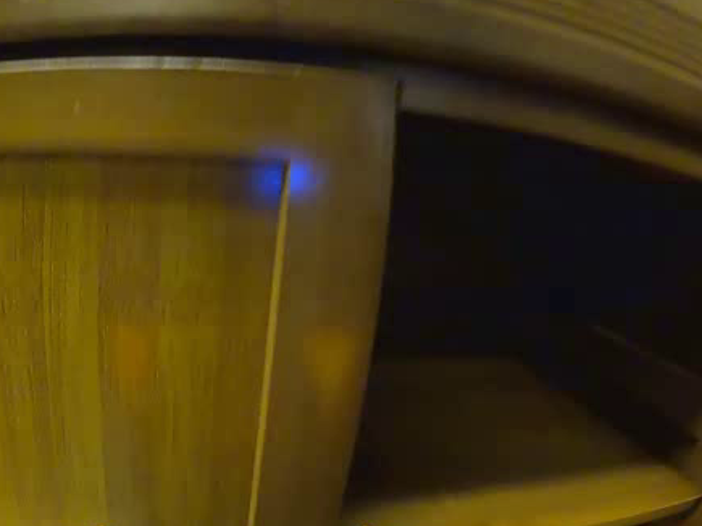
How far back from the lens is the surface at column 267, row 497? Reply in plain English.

Roughly 18 centimetres.

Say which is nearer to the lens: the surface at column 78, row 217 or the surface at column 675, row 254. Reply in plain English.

The surface at column 78, row 217 is closer to the camera.

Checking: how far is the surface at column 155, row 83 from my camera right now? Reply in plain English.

Depth: 14 centimetres.

